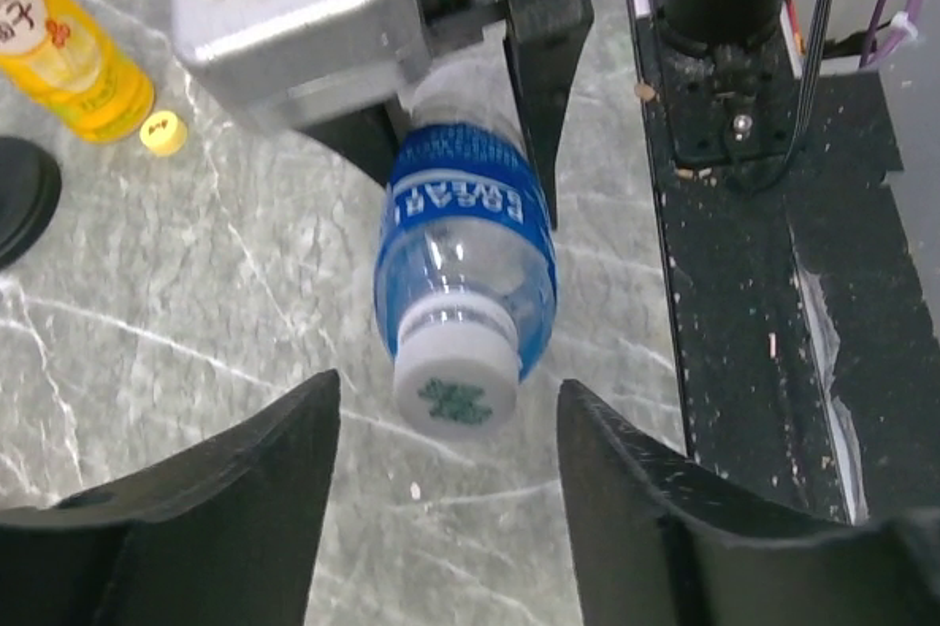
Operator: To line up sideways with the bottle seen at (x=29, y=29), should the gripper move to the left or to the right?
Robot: left
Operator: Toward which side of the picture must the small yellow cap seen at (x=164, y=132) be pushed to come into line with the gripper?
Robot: right
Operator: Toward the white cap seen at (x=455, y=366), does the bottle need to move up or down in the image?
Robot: down
